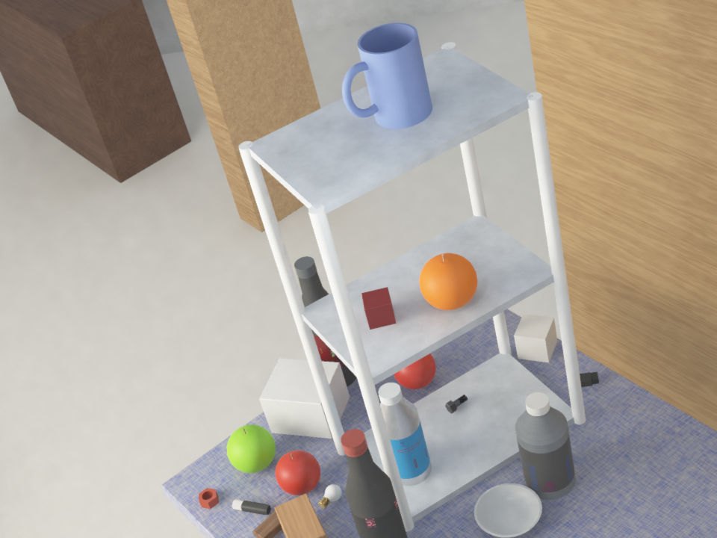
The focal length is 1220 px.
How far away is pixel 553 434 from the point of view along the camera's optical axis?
156.9cm

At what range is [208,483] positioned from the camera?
5.875 ft

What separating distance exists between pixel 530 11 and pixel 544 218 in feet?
1.727

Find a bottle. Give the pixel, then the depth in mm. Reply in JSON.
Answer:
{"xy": [405, 435], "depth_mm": 1629}

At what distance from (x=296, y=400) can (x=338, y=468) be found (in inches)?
4.54

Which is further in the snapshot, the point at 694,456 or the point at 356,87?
the point at 356,87

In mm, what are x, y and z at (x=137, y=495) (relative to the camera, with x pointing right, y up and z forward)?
(-520, -534, 2879)

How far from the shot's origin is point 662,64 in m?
1.735

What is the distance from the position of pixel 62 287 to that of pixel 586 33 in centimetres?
218.0

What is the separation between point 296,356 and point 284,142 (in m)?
1.746

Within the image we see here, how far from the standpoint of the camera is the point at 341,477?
1.745 meters

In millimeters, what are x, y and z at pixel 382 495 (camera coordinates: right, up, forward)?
(29, -280, 1512)

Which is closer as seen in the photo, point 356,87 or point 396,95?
point 396,95

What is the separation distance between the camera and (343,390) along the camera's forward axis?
184.3cm

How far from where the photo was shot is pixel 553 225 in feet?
4.942

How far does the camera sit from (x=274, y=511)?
1.704 meters

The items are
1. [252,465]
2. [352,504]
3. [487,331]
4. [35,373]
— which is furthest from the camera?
[35,373]

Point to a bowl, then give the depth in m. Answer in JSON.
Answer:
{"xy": [508, 510], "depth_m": 1.631}

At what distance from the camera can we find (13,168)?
4.196 metres
